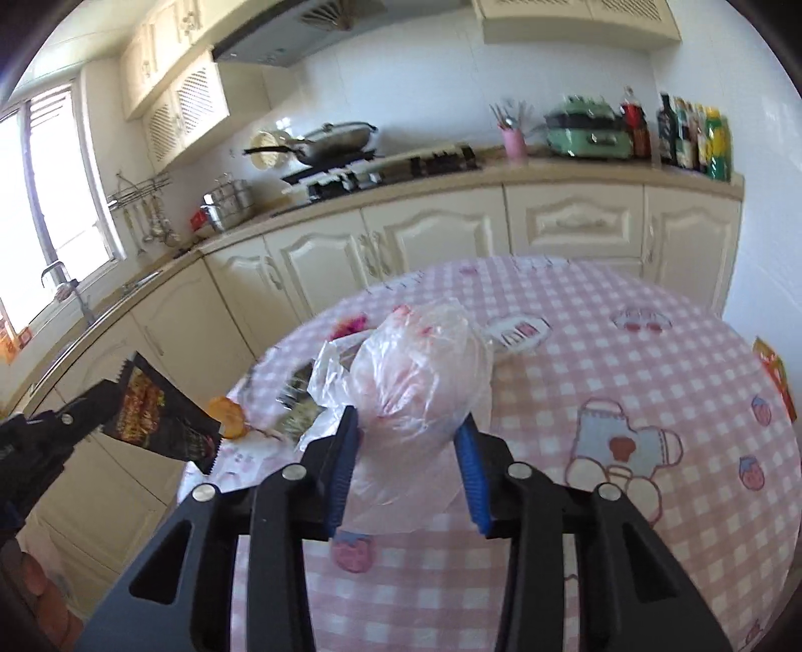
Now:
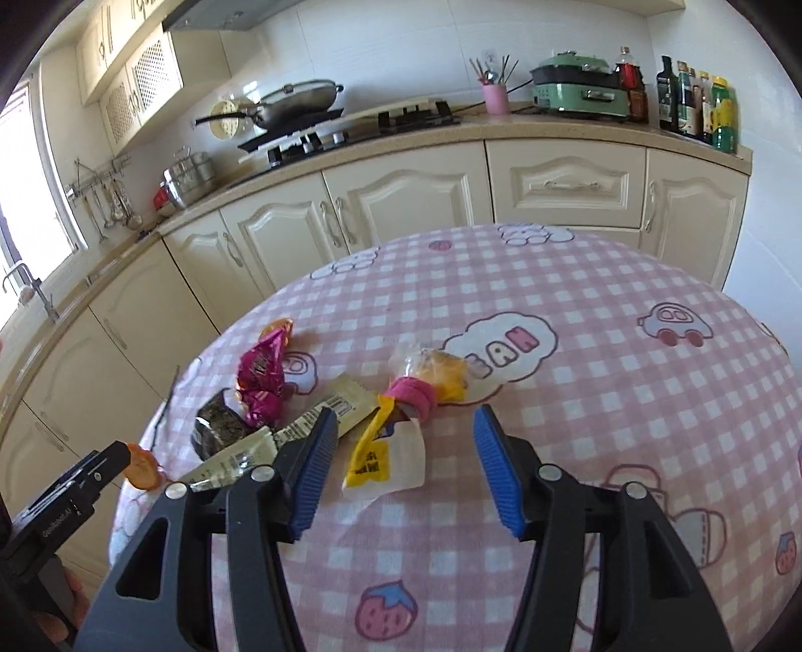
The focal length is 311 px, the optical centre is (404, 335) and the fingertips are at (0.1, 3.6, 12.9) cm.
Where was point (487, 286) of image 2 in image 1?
[504, 299]
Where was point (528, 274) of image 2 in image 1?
[533, 292]
